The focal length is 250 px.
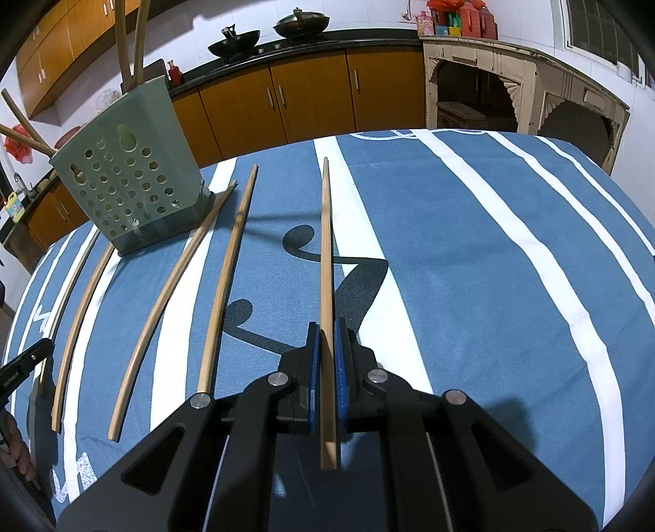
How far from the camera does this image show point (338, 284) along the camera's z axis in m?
0.153

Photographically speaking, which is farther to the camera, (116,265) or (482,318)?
(116,265)

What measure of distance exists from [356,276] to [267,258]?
0.065m

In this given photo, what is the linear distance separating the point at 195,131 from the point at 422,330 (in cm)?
146.1

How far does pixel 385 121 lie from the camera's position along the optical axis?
1222mm

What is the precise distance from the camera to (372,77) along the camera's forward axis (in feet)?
3.326

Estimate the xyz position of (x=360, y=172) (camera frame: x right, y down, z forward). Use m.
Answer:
(0.033, -0.092, 0.236)

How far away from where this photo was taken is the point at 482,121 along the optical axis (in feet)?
2.602

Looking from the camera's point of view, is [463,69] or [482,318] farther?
[463,69]

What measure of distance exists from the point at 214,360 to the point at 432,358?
4.70 inches

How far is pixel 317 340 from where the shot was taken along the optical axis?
0.106 meters

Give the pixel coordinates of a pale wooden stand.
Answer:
(511, 77)

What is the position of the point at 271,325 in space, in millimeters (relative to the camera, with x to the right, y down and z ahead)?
(-32, 34, 140)

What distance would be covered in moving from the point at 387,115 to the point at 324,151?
1.196 m

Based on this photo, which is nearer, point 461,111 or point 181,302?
point 181,302

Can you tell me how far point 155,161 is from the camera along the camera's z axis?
0.159 meters

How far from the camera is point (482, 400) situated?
0.306 feet

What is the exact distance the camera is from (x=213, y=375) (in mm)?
123
